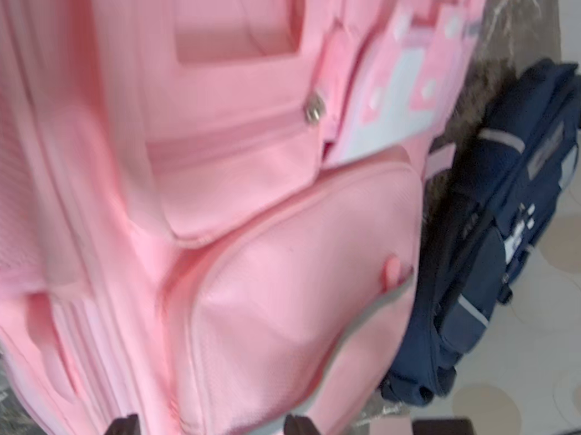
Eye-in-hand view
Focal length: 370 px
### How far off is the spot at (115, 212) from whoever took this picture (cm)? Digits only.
10.5

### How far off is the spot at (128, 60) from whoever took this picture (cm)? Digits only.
9.3

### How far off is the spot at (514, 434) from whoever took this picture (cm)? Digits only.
75.7

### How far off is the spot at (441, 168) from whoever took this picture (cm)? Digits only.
48.1

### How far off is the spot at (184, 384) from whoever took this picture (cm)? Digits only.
14.4

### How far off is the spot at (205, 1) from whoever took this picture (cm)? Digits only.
11.4

